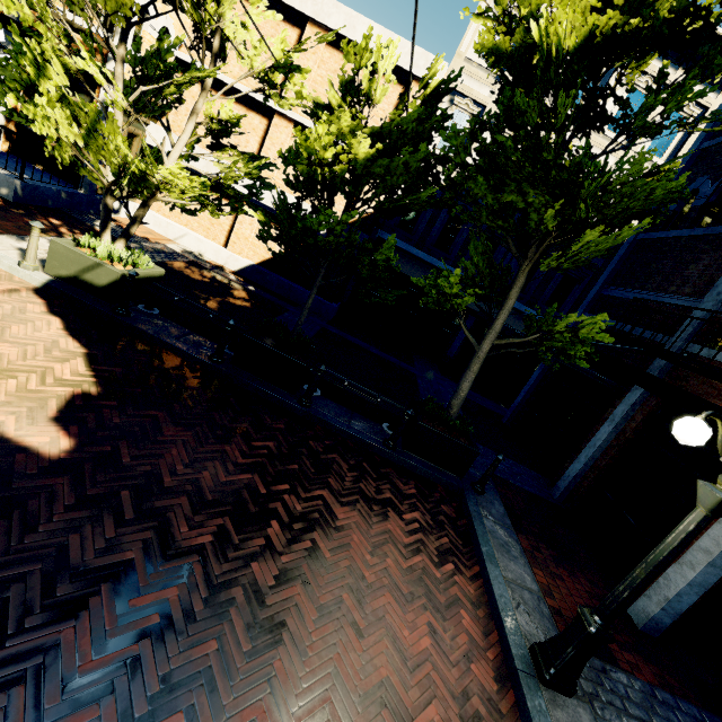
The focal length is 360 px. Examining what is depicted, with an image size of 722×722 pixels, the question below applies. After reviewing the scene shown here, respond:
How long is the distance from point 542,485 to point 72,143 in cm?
1138

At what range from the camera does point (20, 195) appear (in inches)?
367

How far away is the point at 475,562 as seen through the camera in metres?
5.25

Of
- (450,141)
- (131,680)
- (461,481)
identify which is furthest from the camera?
(461,481)

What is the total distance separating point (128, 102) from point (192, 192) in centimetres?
175

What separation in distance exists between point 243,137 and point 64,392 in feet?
38.3

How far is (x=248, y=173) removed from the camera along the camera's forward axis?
6.22 meters

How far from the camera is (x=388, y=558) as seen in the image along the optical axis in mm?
4520

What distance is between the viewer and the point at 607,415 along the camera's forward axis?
8.26m

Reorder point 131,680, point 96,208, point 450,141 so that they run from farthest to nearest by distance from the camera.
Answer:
point 96,208 > point 450,141 > point 131,680

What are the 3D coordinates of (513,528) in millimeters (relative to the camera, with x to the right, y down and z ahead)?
(2694, 2953, 6363)

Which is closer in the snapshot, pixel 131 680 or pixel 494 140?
pixel 131 680

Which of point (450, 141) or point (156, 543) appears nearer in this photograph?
point (156, 543)

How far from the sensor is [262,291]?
41.6 ft

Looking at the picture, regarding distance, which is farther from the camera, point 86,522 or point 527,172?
point 527,172

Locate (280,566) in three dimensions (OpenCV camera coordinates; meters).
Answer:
(-0.83, 2.13, 3.73)

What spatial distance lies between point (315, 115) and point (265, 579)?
725cm

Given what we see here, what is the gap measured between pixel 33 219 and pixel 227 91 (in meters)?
7.58

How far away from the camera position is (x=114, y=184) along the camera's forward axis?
6.36 metres

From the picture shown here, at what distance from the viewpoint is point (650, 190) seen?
5543mm

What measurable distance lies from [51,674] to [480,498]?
611 centimetres

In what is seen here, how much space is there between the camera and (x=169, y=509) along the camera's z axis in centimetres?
373

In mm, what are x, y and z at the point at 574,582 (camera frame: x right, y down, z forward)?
(3405, 3531, 5750)
